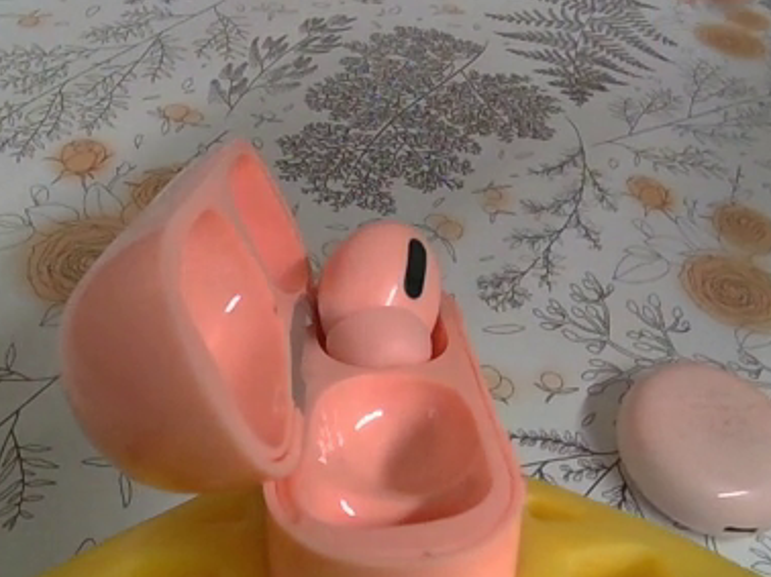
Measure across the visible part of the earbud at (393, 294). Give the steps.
Physical span ≈ 1.4 cm
Edges: (319, 294), (439, 294)
Span in the image = 439 - 319 = 120 px
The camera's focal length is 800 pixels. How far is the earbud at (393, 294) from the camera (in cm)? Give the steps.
Distance = focal length · physical span / span in the image = 800 · 1.4 / 120 = 9.3 cm
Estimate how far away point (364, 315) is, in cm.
8.8
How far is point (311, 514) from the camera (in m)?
0.064
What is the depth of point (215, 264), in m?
0.072
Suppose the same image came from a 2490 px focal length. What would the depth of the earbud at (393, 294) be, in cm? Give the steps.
Distance = focal length · physical span / span in the image = 2490 · 1.4 / 120 = 29.1 cm
